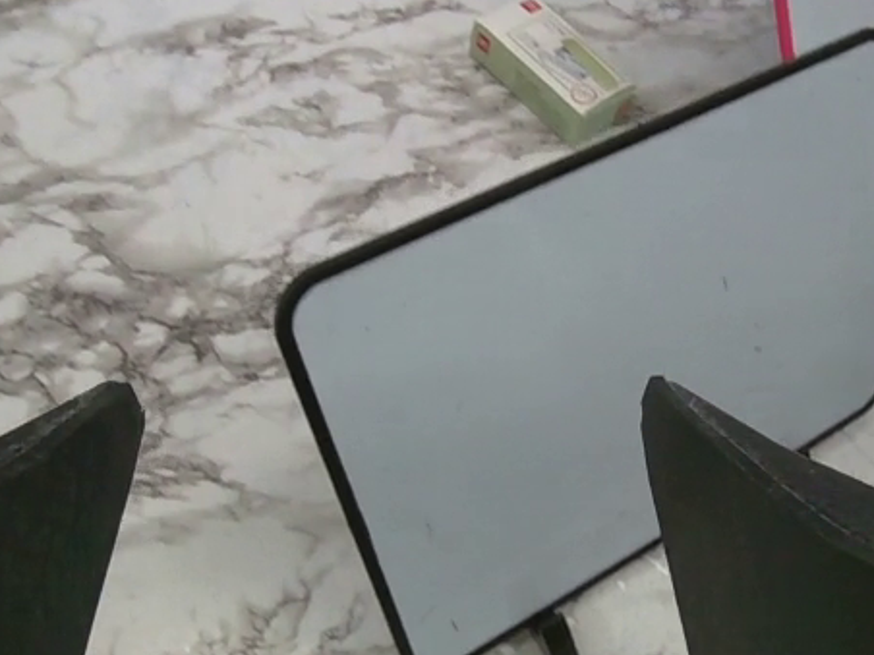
Q1. Along the line the hand is pointing, how far ahead of the fingertips does the blank whiteboard at 679,256 lie?
1) 0.017 m
2) 0.035 m
3) 0.154 m
4) 0.074 m
A1. 3)

Q2. Sideways, where's the blank whiteboard at 679,256 compared to the fingertips?
1) right by 0.113 m
2) left by 0.113 m
A2. 1)

